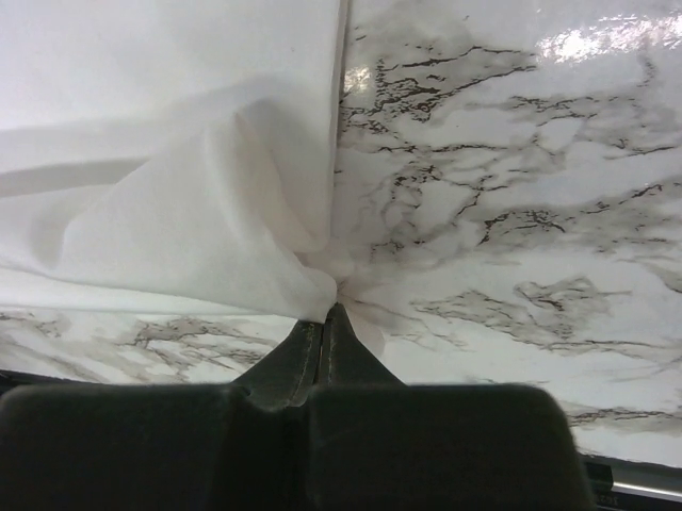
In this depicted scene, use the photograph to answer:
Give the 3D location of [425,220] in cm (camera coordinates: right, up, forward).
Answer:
(2.7, 1.2, 14.0)

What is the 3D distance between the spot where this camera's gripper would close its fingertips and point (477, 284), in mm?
57

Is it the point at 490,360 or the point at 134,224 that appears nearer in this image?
the point at 134,224

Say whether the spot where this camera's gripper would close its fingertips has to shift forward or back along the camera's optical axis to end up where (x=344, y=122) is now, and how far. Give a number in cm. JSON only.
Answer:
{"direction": "back", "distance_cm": 2.7}

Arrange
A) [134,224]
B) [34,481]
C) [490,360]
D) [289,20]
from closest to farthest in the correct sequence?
1. [34,481]
2. [289,20]
3. [134,224]
4. [490,360]

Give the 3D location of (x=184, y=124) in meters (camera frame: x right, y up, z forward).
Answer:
(-0.052, 0.044, 0.135)

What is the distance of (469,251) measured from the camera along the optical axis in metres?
0.145

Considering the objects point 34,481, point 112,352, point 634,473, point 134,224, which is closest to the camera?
point 34,481

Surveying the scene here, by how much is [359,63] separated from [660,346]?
150mm

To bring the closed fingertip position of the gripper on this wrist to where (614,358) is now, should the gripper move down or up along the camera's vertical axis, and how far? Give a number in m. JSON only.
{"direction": "down", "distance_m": 0.020}

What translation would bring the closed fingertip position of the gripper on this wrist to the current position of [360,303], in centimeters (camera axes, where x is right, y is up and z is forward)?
(1.3, 0.0, 2.8)

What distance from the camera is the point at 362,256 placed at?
15.8 centimetres

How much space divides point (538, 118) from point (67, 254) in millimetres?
187

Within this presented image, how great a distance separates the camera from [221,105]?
0.419 feet

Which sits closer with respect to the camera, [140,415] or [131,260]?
[140,415]

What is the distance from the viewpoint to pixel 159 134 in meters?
0.141

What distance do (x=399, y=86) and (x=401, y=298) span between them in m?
0.085

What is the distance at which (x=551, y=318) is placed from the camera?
0.517ft

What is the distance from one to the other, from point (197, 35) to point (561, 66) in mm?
95

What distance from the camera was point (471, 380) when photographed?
7.81 inches

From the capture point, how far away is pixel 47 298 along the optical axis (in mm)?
231

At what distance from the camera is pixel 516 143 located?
115 millimetres

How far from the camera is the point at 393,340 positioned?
0.621ft

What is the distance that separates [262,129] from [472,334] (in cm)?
11.6

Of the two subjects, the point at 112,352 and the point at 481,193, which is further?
the point at 112,352

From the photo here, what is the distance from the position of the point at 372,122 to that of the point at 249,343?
0.143 m

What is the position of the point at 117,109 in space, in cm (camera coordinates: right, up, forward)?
(-7.5, 5.0, 13.8)
